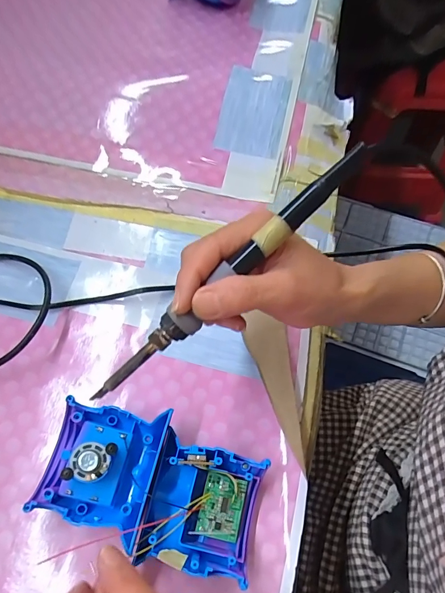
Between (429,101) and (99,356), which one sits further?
(429,101)

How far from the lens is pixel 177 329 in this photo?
8.68 inches

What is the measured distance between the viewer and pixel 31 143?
1.440 ft

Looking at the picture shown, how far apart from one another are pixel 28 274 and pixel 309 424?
29.1 cm

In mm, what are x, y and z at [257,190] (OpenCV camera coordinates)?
(36, -104, 412)

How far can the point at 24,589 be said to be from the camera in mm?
236

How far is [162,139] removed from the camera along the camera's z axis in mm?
436

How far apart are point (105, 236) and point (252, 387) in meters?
0.208

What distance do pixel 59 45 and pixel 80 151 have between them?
13.9cm

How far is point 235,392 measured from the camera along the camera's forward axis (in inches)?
12.16

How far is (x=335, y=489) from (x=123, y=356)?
29.6cm

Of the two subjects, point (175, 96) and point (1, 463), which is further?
point (175, 96)

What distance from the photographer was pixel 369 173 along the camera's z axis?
1100mm

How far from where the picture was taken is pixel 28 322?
0.333m

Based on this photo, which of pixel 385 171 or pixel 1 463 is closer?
pixel 1 463

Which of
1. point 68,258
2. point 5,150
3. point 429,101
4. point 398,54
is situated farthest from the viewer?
point 429,101

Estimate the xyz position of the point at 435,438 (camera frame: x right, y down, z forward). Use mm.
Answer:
(148, 101, 247)

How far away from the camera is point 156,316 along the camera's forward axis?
1.118 ft

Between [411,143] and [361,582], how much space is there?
126.8 cm

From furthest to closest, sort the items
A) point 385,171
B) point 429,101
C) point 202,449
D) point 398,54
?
point 385,171, point 429,101, point 398,54, point 202,449

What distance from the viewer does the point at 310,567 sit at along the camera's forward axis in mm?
374

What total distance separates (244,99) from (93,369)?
326 millimetres

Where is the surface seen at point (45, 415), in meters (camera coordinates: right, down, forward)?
(-0.147, 0.100, 0.296)
